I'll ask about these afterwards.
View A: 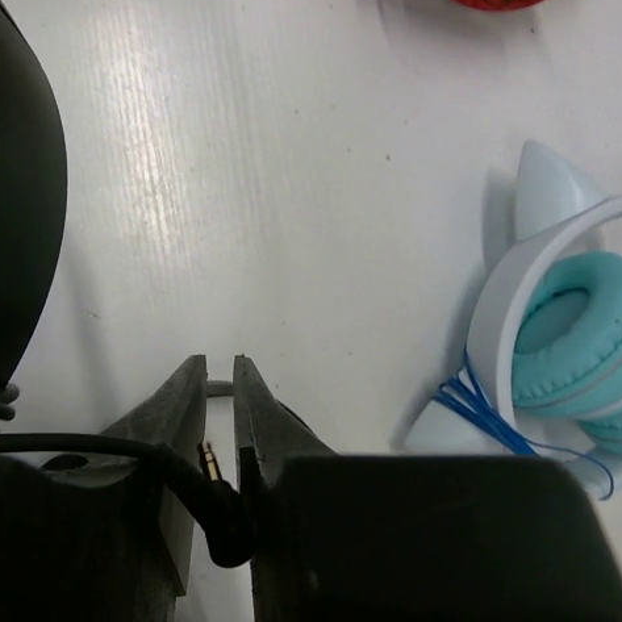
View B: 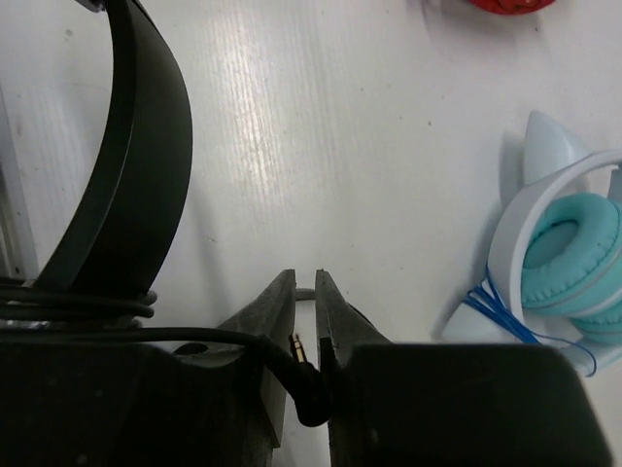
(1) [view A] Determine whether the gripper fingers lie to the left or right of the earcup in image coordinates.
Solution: left
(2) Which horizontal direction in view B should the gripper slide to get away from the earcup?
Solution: left
